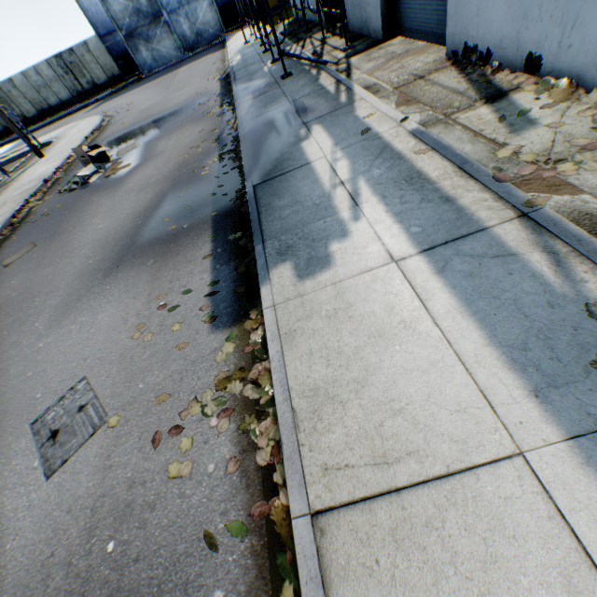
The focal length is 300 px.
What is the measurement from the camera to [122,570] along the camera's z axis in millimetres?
2221

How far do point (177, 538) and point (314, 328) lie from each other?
195 centimetres

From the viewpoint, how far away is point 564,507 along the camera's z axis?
1.58 m

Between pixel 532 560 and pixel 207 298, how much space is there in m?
3.67

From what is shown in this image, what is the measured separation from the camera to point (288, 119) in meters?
6.88

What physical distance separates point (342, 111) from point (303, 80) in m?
3.57

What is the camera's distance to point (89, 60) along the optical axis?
25.5 metres

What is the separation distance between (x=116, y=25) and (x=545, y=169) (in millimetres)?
34418

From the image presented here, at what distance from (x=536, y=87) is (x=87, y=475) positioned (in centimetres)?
743

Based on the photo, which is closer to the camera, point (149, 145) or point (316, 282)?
point (316, 282)

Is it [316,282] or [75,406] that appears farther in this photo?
[75,406]

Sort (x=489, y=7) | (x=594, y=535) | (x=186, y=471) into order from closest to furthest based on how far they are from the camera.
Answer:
(x=594, y=535)
(x=186, y=471)
(x=489, y=7)

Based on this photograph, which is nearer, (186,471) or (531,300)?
(531,300)

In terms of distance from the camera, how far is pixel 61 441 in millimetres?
3180

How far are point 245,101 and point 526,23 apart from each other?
23.8ft

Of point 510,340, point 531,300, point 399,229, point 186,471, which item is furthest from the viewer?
point 399,229

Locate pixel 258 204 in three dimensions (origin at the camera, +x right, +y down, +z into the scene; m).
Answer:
(-0.63, -1.49, 4.74)

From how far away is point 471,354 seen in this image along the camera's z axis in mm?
2238

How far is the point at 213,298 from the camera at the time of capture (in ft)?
12.8

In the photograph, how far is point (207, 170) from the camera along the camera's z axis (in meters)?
6.94

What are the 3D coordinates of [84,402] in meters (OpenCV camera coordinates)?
(-2.47, 1.20, 3.44)

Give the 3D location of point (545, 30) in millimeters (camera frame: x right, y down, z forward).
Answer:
(3397, -3692, 4109)

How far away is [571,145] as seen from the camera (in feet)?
11.1
